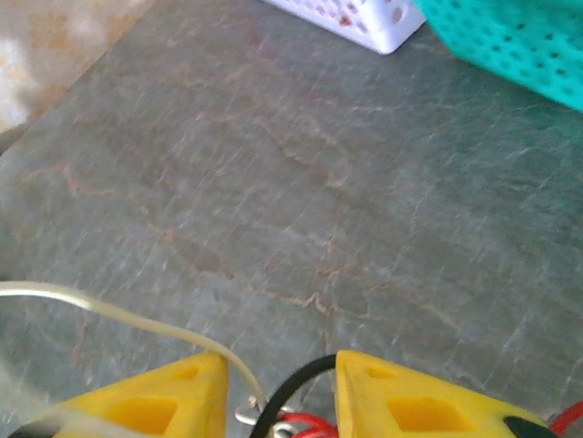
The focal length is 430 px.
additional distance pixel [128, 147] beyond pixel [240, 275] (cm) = 12.6
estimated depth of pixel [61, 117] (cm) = 47.4
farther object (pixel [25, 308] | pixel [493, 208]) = pixel [25, 308]
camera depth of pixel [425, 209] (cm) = 20.7
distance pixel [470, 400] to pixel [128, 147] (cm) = 35.8
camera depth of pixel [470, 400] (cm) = 6.9
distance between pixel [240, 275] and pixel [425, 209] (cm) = 10.7
